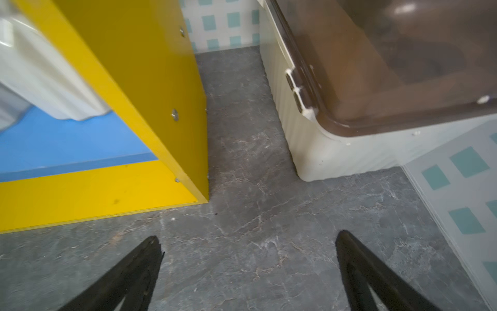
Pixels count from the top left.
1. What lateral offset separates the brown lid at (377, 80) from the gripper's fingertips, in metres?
right by 0.085 metres
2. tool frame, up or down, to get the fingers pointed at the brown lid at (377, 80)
up
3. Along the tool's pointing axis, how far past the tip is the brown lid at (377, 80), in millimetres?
57 millimetres
